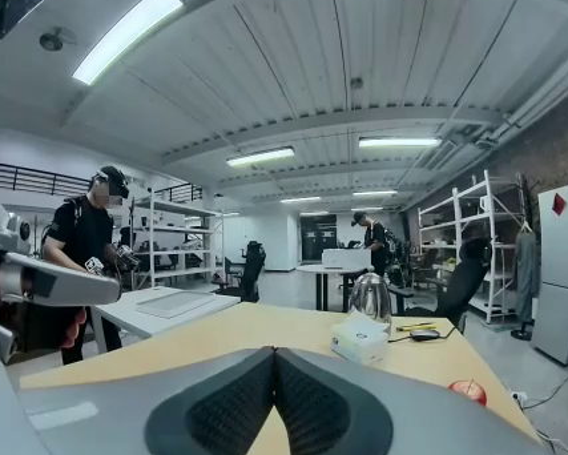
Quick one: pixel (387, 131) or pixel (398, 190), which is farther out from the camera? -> Pixel (398, 190).
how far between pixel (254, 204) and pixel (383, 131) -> 3.78 m.
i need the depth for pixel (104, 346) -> 0.86 m.
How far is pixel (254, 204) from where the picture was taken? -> 5.67 m.
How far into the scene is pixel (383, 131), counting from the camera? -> 2.87 m.
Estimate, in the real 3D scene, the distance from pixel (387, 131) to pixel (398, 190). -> 2.40 m.
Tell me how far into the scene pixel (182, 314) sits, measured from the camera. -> 0.78 m.
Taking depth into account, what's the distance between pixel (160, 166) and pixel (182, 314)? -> 3.63 m.
